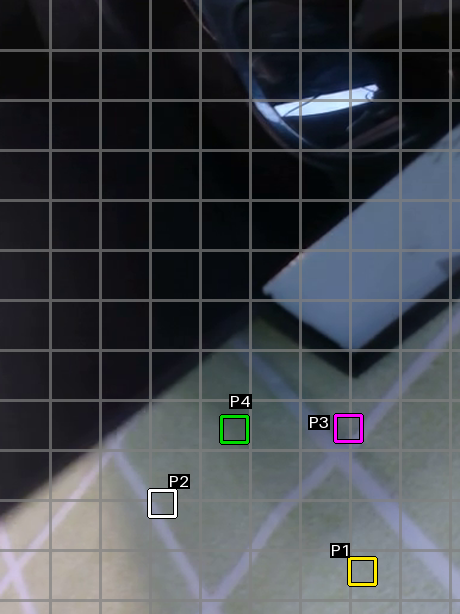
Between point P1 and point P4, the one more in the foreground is point P1.
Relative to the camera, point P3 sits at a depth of 14 cm.
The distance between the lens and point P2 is 16 cm.
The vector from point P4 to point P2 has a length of 2 cm.
